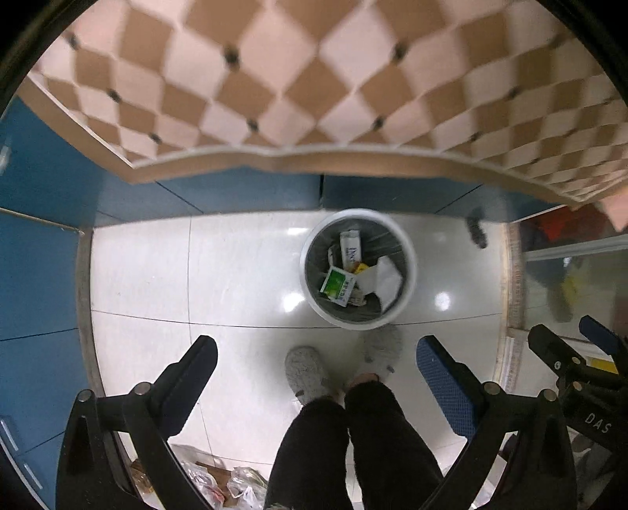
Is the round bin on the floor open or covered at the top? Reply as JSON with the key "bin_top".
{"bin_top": "open"}
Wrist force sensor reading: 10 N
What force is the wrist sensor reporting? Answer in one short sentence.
The wrist sensor is reporting a force of 10 N.
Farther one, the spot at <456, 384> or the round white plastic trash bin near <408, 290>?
the round white plastic trash bin near <408, 290>
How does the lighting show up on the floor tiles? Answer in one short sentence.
The glossy white tiles show bright reflections of the lights.
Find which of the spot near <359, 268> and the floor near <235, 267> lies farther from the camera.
the floor
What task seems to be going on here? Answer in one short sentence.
Someone seems to be using a gripper to put rubbish into or take it out of a bin on the floor.
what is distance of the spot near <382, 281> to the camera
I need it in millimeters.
510 millimetres
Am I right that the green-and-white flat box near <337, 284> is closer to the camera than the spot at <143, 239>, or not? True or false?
true
